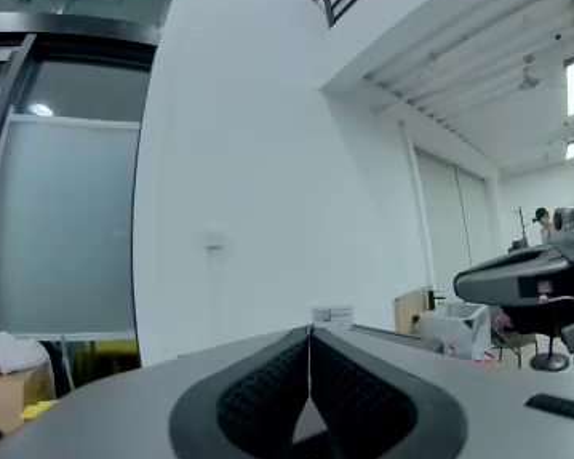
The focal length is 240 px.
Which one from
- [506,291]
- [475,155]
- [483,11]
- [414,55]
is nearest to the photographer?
[506,291]

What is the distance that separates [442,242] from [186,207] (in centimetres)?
280.3

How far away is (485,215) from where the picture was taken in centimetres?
375.7

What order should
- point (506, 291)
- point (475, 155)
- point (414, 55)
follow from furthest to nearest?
point (475, 155), point (414, 55), point (506, 291)

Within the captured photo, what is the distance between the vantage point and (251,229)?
124.9 cm

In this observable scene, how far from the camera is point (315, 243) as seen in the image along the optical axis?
4.757 ft

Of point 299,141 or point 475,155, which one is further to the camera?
point 475,155

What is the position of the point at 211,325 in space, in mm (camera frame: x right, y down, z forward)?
(-354, 453, 1087)

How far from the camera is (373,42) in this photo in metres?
1.190

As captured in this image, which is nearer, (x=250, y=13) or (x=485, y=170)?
(x=250, y=13)

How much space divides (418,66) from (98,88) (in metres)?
2.416

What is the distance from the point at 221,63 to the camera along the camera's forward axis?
1.240 metres

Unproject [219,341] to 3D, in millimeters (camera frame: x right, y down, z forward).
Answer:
(-322, 535, 1093)

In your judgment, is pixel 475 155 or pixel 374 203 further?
pixel 475 155

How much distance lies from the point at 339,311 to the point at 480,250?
3.972 meters

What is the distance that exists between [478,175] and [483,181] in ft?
1.854

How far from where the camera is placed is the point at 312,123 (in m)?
1.553

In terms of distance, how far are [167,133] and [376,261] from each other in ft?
5.203

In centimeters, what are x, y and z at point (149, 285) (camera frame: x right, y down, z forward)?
(-58.5, 24.4, 95.8)

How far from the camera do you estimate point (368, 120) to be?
1.897 m

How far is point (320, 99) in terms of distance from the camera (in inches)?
63.85

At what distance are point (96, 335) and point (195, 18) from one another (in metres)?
1.920

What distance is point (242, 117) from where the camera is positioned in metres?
1.280
